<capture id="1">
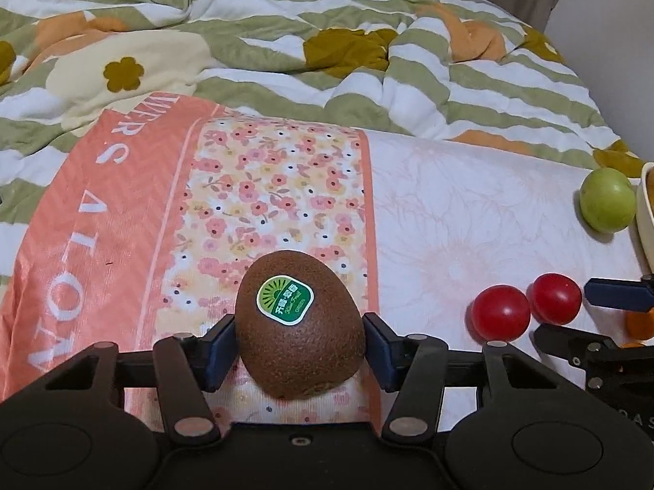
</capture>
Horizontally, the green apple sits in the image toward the right.
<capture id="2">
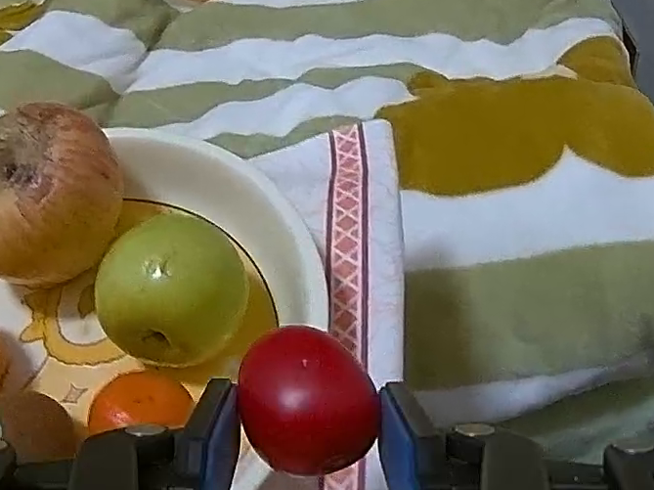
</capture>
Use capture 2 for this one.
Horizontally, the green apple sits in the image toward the left.
